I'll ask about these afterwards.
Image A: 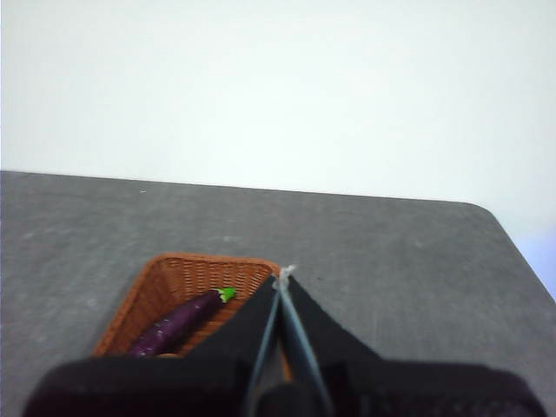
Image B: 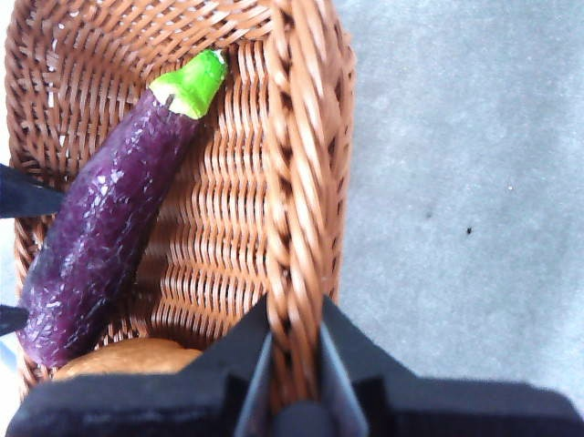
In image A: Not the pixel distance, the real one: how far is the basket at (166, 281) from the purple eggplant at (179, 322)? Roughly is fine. 9 centimeters
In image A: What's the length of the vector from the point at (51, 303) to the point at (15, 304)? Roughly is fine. 5 centimeters
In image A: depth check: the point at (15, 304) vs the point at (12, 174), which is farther the point at (12, 174)
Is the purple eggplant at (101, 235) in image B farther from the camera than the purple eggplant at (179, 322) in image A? no
